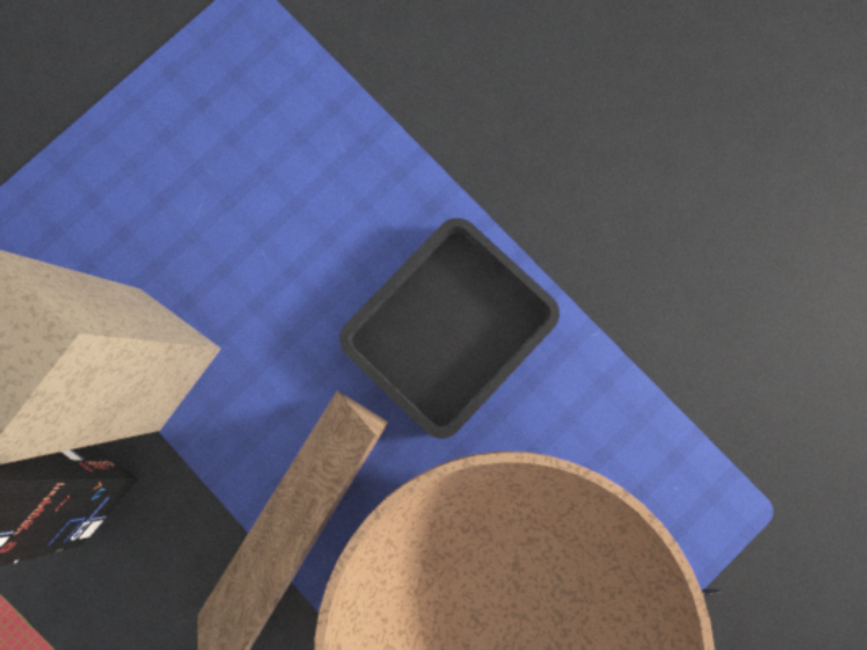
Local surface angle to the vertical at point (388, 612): 47 degrees
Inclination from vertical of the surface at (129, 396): 0 degrees
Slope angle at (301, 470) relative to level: 60 degrees
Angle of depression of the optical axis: 85 degrees
